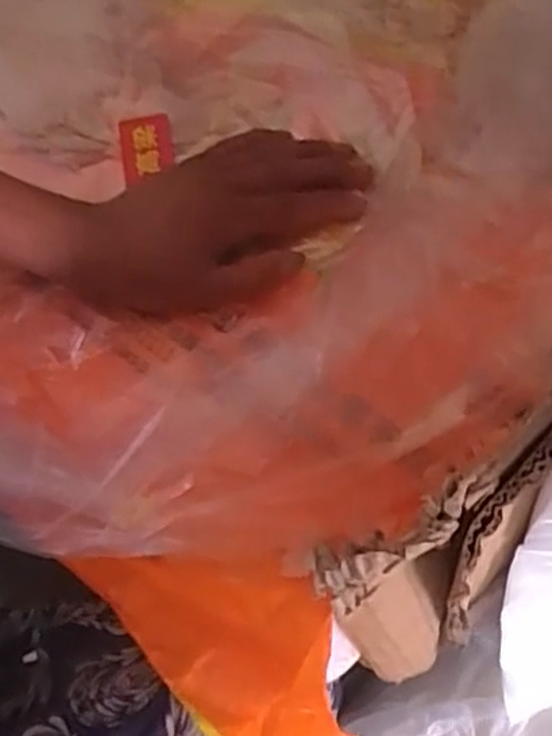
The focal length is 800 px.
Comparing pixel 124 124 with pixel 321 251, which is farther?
pixel 124 124

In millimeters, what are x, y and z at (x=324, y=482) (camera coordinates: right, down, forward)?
(24, 56, 388)

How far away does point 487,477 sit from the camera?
11.43 inches

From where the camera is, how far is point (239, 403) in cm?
40.9

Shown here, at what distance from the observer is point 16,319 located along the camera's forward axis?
453 millimetres

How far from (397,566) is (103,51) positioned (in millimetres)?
373

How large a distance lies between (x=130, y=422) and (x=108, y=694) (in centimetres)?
13.9

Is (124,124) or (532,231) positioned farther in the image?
(124,124)

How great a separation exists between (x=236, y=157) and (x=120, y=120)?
83 mm

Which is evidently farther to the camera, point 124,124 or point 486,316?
point 124,124

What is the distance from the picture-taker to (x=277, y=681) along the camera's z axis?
1.231ft

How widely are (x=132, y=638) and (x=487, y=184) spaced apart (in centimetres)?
30.0

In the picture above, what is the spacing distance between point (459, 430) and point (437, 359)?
38 mm

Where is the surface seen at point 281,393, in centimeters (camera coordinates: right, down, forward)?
(0.3, 1.3, 40.8)

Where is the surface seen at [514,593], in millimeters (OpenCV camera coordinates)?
(112, 105, 363)

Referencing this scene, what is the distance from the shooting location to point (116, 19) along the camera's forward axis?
19.97 inches

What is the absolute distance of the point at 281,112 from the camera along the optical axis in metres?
0.466

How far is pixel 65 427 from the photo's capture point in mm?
430

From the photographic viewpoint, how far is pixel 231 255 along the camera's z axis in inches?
16.53

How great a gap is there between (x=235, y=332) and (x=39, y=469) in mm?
126

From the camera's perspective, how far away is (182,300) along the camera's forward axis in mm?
424
